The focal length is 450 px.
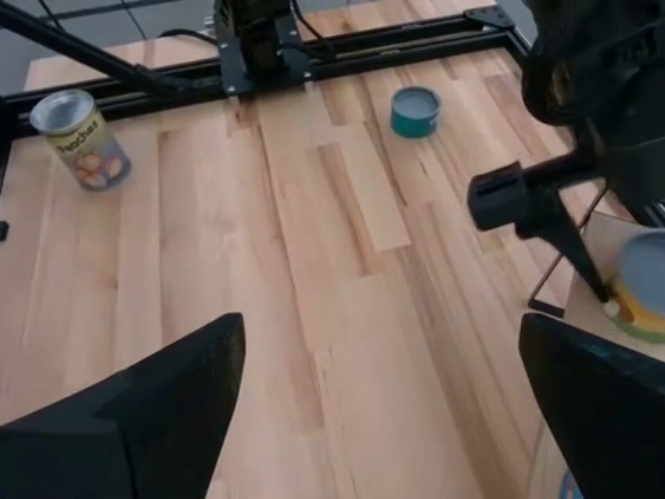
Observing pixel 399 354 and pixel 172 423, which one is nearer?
pixel 172 423

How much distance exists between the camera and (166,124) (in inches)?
24.91

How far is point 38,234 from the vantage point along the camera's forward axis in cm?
53.9

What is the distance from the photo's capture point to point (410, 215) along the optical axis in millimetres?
518

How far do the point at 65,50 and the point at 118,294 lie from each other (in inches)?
12.36

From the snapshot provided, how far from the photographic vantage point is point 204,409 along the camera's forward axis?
0.273 feet

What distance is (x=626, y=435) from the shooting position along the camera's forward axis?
72 millimetres

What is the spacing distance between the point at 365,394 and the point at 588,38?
1.052 feet

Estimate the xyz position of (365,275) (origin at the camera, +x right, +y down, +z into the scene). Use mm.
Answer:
(35, 27, 478)

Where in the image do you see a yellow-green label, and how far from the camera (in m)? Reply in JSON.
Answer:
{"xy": [662, 319], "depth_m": 0.253}

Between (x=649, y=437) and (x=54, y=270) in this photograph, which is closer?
(x=649, y=437)

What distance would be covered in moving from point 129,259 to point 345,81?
1.270ft

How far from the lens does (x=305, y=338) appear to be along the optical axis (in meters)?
0.443

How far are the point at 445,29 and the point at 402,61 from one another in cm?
10.3

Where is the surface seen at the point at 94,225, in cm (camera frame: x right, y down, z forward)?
(-27.9, -2.8, 54.1)

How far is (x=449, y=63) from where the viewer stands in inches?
26.39

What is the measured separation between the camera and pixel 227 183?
1.849 feet

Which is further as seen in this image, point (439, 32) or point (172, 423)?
point (439, 32)
